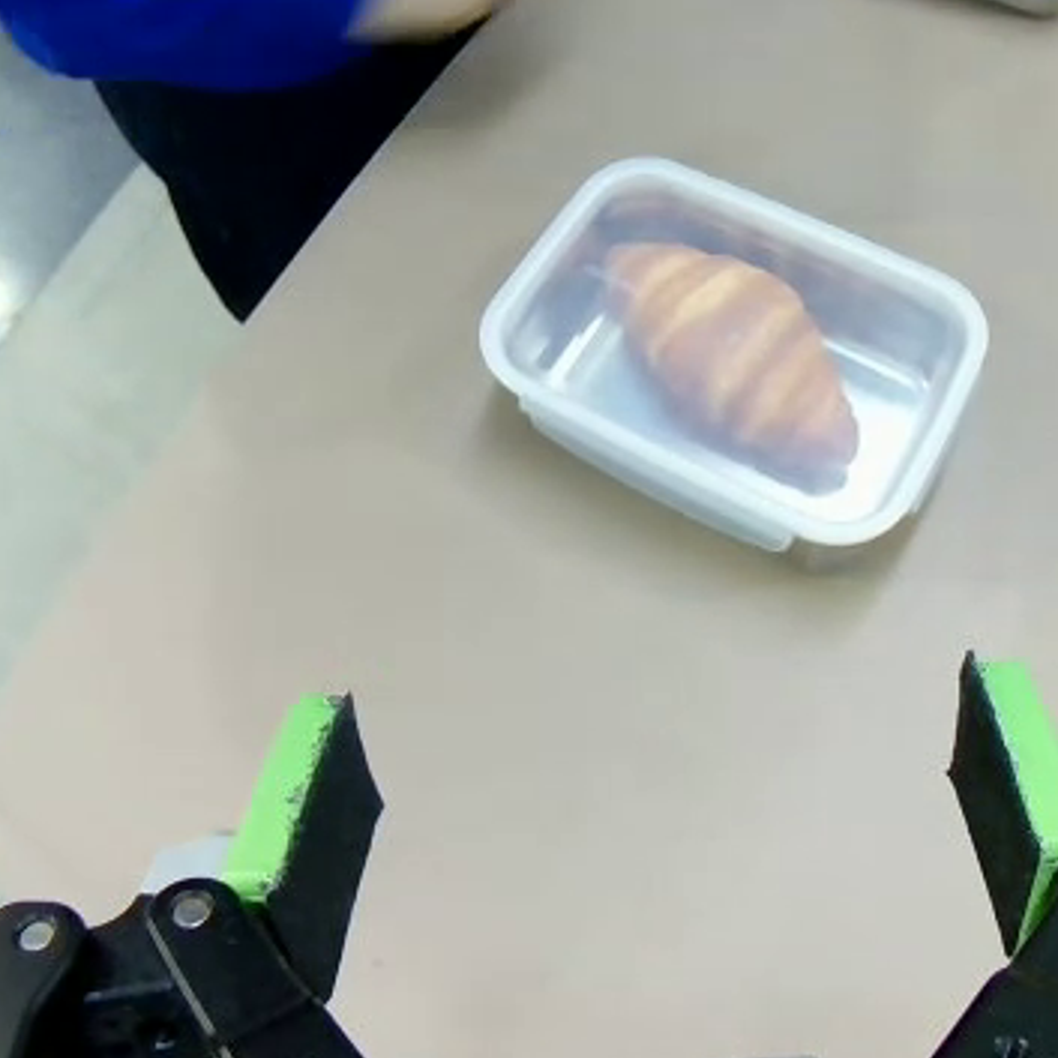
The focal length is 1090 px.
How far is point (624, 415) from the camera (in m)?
0.488
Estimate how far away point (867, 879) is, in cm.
38.1
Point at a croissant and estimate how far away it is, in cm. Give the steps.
Location: (735, 346)
Edges: (610, 291), (857, 420)
Size in pixels = sqrt((857 - 610)^2 + (420 - 291)^2) = 279 px
Actual size: about 12.9 cm
Distance = focal length * actual size / size in pixels = 1090 * 12.9 / 279 = 50.4 cm
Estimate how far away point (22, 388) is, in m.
1.641
